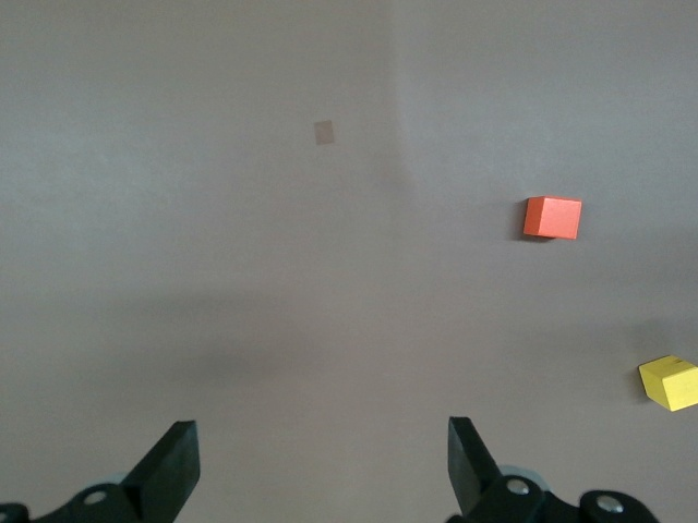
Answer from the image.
How much distance separates the camera from pixel (617, 302)? approximately 58.2 centimetres
Guess how far pixel (157, 301) is from the lens. approximately 58.1 centimetres
depth from camera for pixel (479, 55) approximately 54.2 centimetres
Guess how far pixel (558, 423) is from the lens. approximately 60.3 centimetres
For this image, determine the depth of pixel (396, 214). approximately 56.7 centimetres
Compute the depth of pixel (146, 270) in camera coordinates. approximately 57.6 centimetres
From this vantage point, how far off is pixel (255, 458)? approximately 60.9 centimetres
Measure the straight-line distance from pixel (479, 55) to pixel (617, 302). approximately 38.5 centimetres
